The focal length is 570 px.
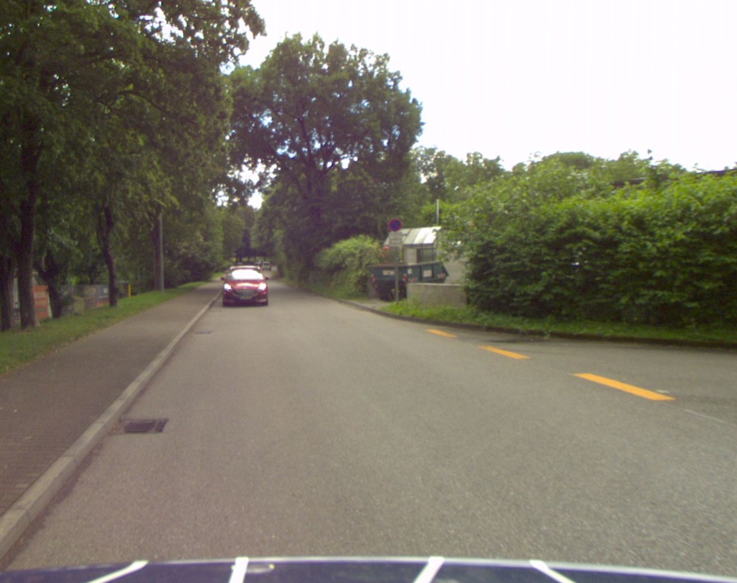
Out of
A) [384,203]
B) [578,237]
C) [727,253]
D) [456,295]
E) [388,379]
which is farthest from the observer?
[384,203]

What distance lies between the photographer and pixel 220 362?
10108 mm

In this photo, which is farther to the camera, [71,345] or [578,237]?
[578,237]

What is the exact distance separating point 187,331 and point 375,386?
23.5 ft

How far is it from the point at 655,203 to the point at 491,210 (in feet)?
12.7

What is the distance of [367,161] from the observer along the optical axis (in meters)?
46.6

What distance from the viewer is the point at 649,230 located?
489 inches

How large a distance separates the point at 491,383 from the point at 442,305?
8.06m

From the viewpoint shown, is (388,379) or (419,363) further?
(419,363)

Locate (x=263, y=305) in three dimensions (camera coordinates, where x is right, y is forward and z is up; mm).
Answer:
(-4651, 24071, -569)

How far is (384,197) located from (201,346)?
3010cm

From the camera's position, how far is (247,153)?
39317 mm

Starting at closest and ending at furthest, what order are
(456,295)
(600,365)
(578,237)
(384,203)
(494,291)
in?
(600,365) < (578,237) < (494,291) < (456,295) < (384,203)

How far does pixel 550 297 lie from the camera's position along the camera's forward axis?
44.4 ft

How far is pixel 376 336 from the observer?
535 inches

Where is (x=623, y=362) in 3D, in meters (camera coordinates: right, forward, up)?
(3.84, 10.29, -1.11)

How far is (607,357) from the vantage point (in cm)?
1088

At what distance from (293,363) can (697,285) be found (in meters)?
7.40

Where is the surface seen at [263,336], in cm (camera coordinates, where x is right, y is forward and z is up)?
(-262, 1359, -107)

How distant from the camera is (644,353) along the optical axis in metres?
11.5

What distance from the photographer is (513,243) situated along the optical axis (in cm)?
1488

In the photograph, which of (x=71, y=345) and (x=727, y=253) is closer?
(x=71, y=345)

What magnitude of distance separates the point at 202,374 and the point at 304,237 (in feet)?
109
